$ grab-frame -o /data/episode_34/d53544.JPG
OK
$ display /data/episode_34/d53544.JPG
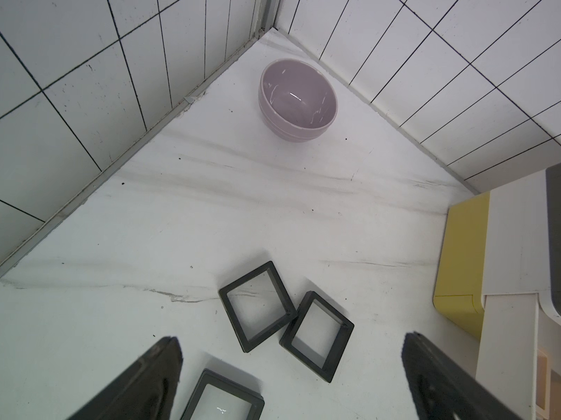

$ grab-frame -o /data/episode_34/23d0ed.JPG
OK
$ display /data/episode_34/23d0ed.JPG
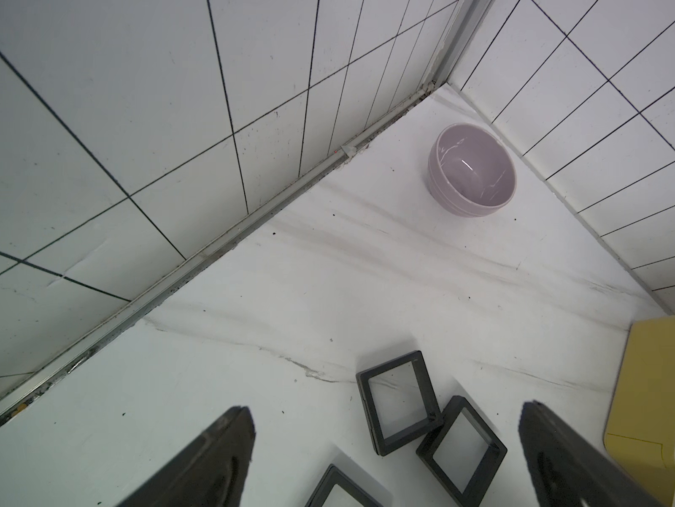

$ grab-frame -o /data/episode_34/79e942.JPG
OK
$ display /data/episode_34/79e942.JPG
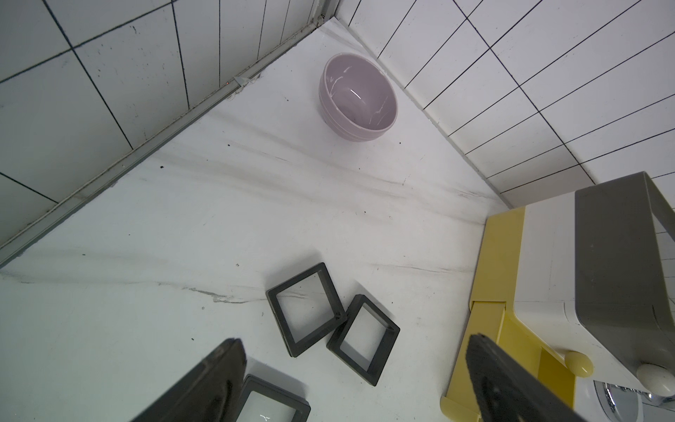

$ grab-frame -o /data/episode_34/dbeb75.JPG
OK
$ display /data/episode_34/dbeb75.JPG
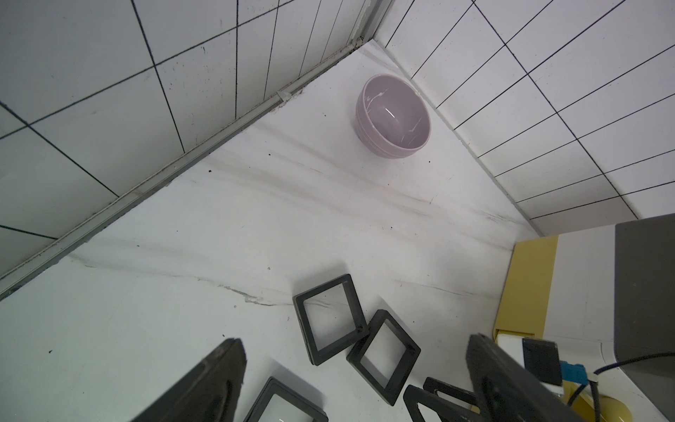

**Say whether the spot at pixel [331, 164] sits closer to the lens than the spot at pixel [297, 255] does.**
No.

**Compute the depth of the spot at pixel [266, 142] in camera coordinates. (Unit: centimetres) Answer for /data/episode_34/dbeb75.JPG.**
Approx. 29.9 centimetres.

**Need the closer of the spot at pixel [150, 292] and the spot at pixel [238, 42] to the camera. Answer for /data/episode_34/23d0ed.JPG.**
The spot at pixel [238, 42].

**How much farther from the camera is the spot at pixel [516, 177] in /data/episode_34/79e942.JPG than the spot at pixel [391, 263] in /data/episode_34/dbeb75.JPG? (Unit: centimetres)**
18.4 centimetres.

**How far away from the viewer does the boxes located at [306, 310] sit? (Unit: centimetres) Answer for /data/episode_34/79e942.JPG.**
Approx. 27.3 centimetres.

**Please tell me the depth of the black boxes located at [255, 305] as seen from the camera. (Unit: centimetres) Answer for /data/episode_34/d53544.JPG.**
Approx. 28.1 centimetres.

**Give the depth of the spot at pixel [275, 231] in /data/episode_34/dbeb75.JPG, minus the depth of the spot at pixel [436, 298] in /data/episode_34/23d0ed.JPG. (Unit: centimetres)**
-4.9 centimetres.

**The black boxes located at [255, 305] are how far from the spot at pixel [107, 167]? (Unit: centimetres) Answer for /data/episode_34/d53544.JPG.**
Approx. 25.8 centimetres.

